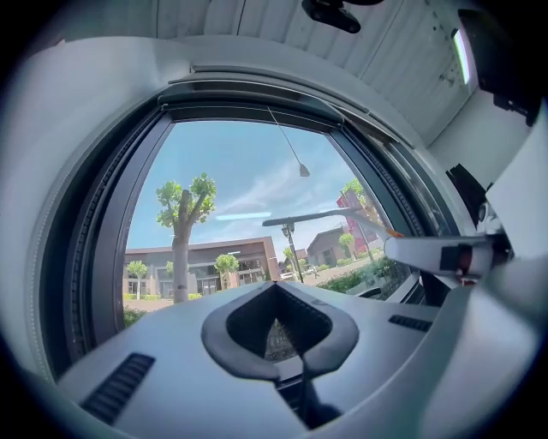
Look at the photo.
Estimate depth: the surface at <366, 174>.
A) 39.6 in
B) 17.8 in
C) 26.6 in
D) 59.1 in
B)
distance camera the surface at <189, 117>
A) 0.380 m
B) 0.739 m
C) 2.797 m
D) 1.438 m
A)
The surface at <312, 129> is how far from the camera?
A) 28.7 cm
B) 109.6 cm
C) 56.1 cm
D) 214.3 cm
C)
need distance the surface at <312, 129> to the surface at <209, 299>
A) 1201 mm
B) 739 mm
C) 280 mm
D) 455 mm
B)
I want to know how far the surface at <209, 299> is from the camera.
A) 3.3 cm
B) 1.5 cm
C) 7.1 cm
C)
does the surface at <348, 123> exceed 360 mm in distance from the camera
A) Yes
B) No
A)
